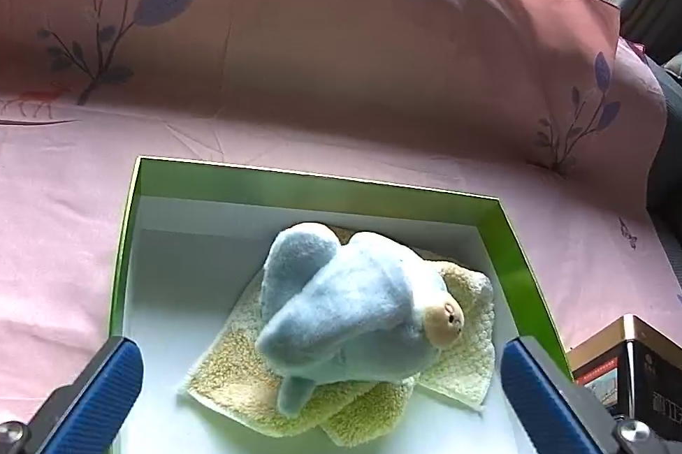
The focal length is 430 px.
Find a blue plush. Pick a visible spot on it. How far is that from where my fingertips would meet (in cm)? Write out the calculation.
Where the fingertips would meet: at (325, 330), depth ≈ 13.1 cm
Blue plush: at (361, 309), depth ≈ 18.0 cm
Ahead = object depth − fingertip depth = 18.0 − 13.1 = 4.9 cm
Right of the fingertips ≈ 1.5 cm
Down from the fingertips ≈ 0.4 cm
Distance = √(ahead² + right² + down²) = √(4.9² + 1.5² + 0.4²) = 5.1 cm
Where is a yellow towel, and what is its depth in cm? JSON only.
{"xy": [229, 381], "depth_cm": 23.3}
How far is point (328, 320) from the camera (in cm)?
17.8
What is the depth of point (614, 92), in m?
0.492
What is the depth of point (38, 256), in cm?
23.7
